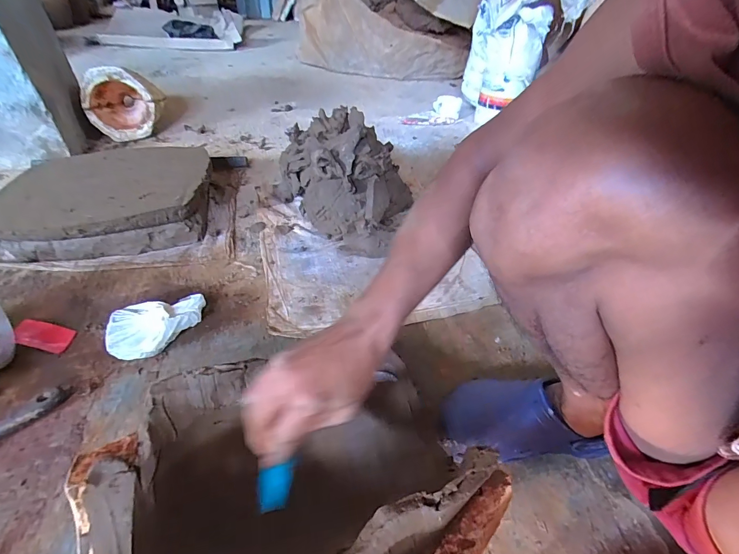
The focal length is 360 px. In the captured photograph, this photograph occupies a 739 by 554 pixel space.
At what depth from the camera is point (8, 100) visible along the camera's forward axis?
3.051ft

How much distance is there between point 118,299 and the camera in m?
0.665

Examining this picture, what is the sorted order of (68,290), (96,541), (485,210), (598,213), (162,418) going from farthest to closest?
1. (68,290)
2. (162,418)
3. (96,541)
4. (485,210)
5. (598,213)

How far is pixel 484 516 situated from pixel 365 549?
10.2cm

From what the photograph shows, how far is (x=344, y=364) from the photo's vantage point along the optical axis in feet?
1.048

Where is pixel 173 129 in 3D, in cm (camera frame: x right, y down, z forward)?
(-66.5, -49.9, 123.2)

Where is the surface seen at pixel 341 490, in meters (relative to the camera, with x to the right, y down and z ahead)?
(-0.031, 0.235, 0.402)

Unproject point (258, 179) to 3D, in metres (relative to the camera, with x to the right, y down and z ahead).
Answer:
(-0.308, -0.271, 1.008)

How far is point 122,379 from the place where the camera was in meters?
0.545

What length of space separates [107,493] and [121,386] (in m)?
0.261

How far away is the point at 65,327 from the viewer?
60.8 cm

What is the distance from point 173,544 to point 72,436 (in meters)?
0.260

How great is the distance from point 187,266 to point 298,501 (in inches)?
20.43

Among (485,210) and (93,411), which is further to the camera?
(93,411)

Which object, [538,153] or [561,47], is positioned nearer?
[538,153]

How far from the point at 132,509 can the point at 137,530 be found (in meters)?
0.018

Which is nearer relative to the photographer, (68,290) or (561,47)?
(68,290)

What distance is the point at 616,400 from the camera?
0.311 meters

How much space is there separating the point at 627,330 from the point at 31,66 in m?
1.392

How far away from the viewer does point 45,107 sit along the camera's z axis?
97.7 cm

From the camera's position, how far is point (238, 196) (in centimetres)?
93.8

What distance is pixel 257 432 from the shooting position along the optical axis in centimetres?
32.3

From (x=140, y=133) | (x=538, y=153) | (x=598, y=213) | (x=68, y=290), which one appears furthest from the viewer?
(x=140, y=133)
